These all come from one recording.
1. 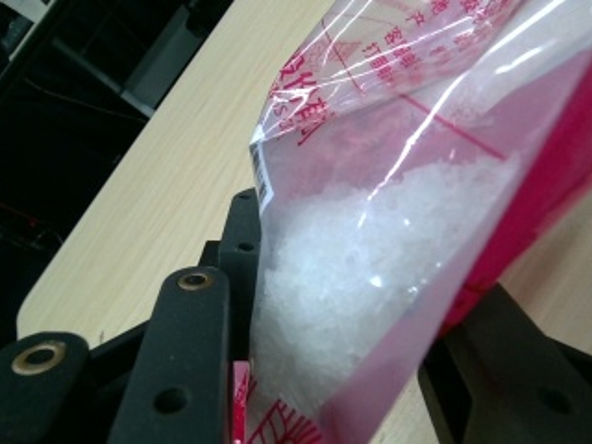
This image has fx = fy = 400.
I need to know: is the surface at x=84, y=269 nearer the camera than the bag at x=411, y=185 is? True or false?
false
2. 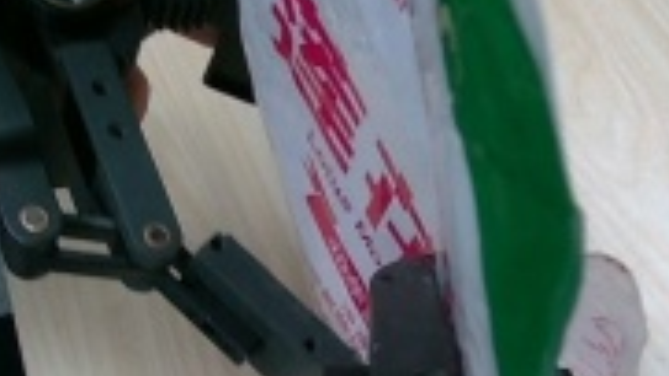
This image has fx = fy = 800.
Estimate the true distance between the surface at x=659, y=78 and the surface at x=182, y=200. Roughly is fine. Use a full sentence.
The surface at x=659, y=78 and the surface at x=182, y=200 are 199 mm apart.
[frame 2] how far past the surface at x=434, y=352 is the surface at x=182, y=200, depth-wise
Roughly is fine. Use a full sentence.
Along the optical axis, the surface at x=182, y=200 is offset behind the surface at x=434, y=352 by 238 mm.
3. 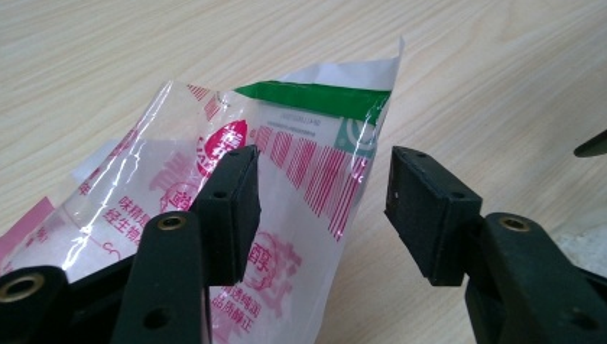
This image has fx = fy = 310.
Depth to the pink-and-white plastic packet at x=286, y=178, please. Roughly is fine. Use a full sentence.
From the lens, the pink-and-white plastic packet at x=286, y=178 is about 111 mm away.
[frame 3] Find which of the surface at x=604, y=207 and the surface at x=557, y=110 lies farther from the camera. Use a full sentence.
Of the surface at x=604, y=207 and the surface at x=557, y=110, the more remote from the camera is the surface at x=557, y=110.
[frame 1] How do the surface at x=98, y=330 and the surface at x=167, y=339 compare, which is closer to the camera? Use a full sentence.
Measured from the camera, the closer of the surface at x=98, y=330 and the surface at x=167, y=339 is the surface at x=167, y=339.
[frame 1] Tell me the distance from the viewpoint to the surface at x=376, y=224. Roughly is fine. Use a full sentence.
Relative to the camera, the surface at x=376, y=224 sits at a depth of 65 mm.
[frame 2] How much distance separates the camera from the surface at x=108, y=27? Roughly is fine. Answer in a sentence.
The distance between the camera and the surface at x=108, y=27 comes out to 173 mm.
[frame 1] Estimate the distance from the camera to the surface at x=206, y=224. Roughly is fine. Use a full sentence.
The surface at x=206, y=224 appears at a camera distance of 309 mm.
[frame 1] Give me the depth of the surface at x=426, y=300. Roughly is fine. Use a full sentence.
The distance between the lens and the surface at x=426, y=300 is 58 mm.
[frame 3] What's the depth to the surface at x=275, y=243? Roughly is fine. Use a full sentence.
The range from the camera to the surface at x=275, y=243 is 108 mm.
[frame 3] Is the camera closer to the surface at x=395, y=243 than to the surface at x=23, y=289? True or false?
false
